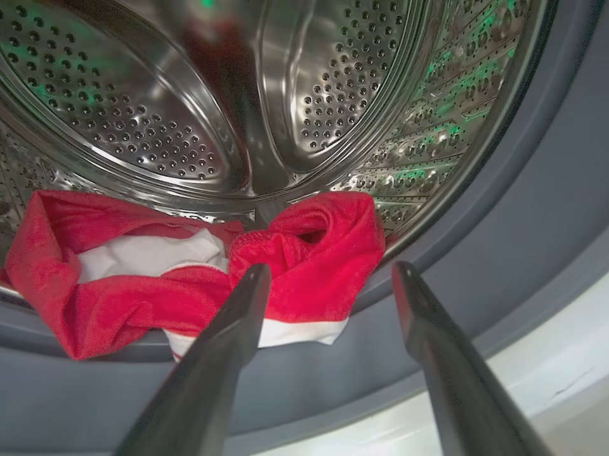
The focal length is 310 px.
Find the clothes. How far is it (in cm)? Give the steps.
Position in the image: (115, 304)
Edges: (9, 275), (369, 276)
Size in the image = sqrt((369 - 9)^2 + (276 - 275)^2) = 360 px
True size ≈ 20.6 cm
Depth = focal length * true size / size in the image = 310 * 20.6 / 360 = 17.7 cm
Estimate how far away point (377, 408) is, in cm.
16.4
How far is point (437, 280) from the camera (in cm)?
16.9
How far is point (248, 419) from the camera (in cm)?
17.0
